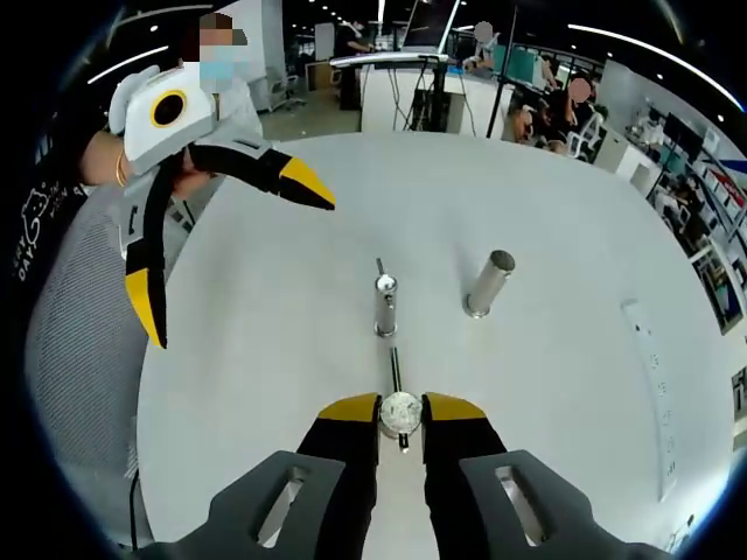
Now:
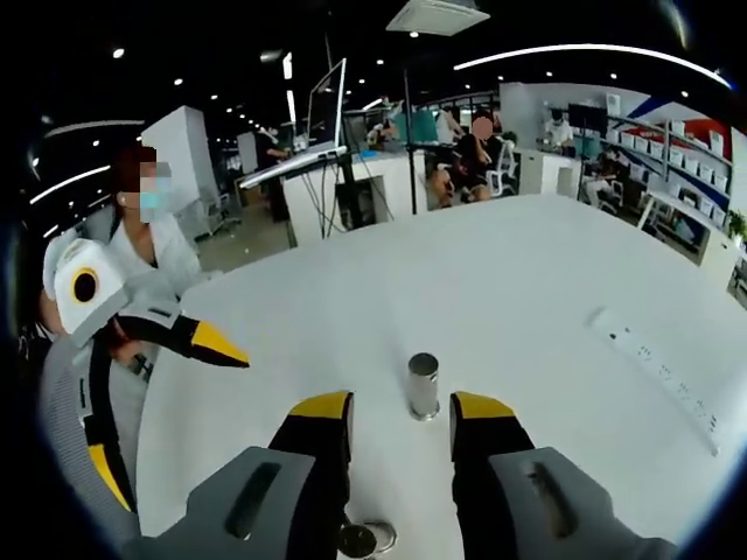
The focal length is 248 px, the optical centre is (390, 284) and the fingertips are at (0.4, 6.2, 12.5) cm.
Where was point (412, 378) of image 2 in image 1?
[485, 272]
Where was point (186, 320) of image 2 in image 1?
[276, 153]
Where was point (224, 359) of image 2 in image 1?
[311, 198]
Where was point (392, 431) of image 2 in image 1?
[443, 319]
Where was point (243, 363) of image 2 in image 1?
[329, 204]
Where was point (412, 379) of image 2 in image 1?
[484, 273]
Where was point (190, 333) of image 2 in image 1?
[279, 166]
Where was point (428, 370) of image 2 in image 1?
[506, 266]
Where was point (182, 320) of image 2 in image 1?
[272, 153]
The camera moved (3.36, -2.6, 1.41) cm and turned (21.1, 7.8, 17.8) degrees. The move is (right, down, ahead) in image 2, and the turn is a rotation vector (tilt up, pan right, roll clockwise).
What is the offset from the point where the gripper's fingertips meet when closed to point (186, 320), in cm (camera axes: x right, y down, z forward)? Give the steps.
In image 1: (276, 153)
Lens distortion: too large to triangulate
Depth by eye ≈ 13.7 cm
Right of the camera ≈ -15.2 cm
Down from the camera ≈ 2.7 cm
From the fingertips = (right, down, depth) − fingertips = (-15.2, 2.7, 13.7) − (0.4, 6.2, 12.5) = (-15.6, -3.5, 1.2) cm
Between the fingers? no
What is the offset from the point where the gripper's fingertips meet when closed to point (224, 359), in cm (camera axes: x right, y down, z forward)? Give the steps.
In image 1: (311, 198)
Lens distortion: too large to triangulate
Depth by eye ≈ 14.0 cm
Right of the camera ≈ -11.6 cm
Down from the camera ≈ 5.3 cm
From the fingertips = (right, down, depth) − fingertips = (-11.6, 5.3, 14.0) − (0.4, 6.2, 12.5) = (-12.0, -0.9, 1.5) cm
Between the fingers? no
